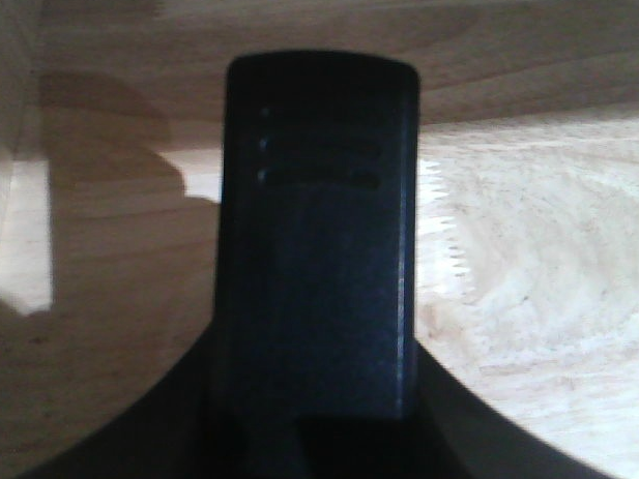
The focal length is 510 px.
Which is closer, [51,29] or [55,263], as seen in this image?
[55,263]

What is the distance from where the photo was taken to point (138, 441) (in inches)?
2.68

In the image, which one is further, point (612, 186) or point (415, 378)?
point (612, 186)

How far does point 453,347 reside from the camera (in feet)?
0.49

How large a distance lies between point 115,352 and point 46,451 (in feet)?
0.10

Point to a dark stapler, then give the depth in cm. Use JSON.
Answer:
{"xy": [317, 230], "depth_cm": 7.9}

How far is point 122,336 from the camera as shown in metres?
0.14

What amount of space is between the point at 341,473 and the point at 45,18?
0.21 meters

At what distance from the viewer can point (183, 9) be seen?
0.20 meters

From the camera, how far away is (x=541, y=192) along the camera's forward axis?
170 millimetres

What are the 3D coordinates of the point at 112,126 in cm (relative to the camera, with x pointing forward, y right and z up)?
(18.1, -7.3, 4.0)

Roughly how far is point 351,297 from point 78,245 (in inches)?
4.16

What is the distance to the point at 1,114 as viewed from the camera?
166mm

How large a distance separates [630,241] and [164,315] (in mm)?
142

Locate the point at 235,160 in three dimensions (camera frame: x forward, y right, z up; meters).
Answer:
(0.080, -0.013, 0.012)

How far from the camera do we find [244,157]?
0.08 metres

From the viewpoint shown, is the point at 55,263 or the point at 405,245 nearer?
the point at 405,245

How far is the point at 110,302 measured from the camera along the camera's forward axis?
0.14 meters
